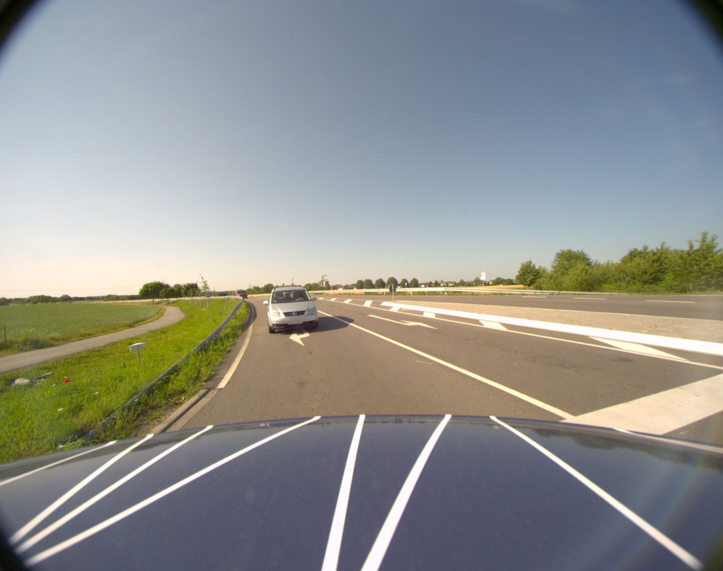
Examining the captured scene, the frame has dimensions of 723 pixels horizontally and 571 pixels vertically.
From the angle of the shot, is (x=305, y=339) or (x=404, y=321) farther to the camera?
(x=404, y=321)

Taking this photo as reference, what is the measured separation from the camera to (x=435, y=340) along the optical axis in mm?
7156

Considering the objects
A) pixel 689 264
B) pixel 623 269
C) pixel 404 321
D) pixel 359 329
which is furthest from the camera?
pixel 623 269

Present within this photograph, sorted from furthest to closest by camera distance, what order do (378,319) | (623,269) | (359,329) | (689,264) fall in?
(623,269), (689,264), (378,319), (359,329)

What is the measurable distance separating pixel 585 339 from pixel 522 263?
32.0 meters

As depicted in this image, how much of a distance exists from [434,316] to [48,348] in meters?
19.9

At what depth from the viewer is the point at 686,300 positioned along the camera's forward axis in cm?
1271

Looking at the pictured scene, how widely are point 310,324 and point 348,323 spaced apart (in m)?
2.57

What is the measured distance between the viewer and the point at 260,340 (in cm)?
861

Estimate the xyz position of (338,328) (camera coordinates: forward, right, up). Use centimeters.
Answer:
(999, -95, -158)

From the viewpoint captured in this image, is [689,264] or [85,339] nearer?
[85,339]

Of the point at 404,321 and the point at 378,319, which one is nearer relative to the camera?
the point at 404,321

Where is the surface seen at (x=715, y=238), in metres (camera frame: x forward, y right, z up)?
(22.35, 31.05, 4.40)

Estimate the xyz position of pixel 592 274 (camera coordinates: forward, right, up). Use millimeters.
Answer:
(29795, 26966, 1673)

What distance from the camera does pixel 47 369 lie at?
8106mm

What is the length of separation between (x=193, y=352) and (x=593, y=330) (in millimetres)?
10230

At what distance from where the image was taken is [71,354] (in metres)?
10.8

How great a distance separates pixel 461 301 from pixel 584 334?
36.7 feet

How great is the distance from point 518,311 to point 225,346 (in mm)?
11400

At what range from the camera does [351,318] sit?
1263 centimetres

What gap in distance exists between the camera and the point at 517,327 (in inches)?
316

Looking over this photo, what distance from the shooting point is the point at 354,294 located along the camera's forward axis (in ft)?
113

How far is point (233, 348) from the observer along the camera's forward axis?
7436mm
